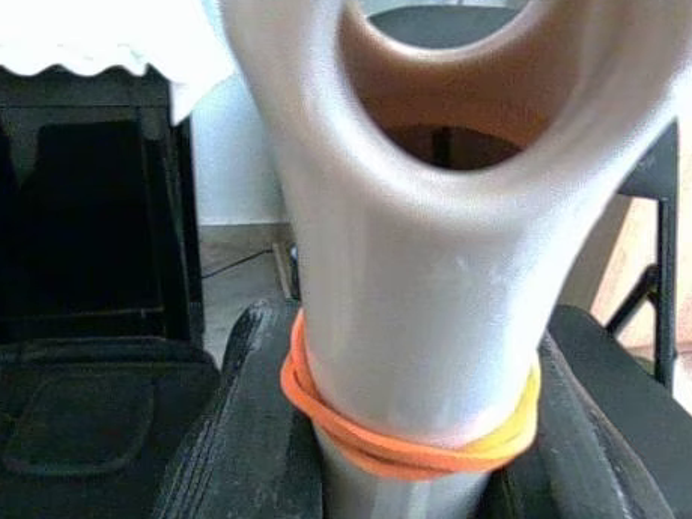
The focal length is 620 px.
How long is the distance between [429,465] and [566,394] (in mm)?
20

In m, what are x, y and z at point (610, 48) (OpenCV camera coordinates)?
(0.027, -0.022, 0.064)

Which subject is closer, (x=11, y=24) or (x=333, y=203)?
(x=333, y=203)

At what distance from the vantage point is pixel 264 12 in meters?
0.06

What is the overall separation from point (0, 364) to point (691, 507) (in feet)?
2.84

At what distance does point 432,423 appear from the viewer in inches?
2.28

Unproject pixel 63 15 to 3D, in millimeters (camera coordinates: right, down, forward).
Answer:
(-266, -229, 585)

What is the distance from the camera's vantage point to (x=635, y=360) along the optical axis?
73.2 cm

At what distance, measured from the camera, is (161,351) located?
90.2cm

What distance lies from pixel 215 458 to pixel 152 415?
804 millimetres

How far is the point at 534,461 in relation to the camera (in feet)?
0.20

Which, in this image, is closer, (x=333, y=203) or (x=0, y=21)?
(x=333, y=203)

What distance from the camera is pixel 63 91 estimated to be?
24.84 inches

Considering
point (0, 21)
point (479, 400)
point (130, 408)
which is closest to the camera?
point (479, 400)

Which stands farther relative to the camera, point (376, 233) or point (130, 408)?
point (130, 408)

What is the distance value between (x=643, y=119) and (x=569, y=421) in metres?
0.03

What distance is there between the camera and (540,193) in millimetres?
59

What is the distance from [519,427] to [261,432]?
2.6cm

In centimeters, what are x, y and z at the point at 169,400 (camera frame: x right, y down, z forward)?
(-24.1, 19.3, 82.6)

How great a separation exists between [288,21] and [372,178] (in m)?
0.02

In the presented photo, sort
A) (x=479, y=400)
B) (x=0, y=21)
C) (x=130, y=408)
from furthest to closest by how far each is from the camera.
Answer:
(x=130, y=408)
(x=0, y=21)
(x=479, y=400)

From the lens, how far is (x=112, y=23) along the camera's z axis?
596 mm

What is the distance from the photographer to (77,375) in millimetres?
855
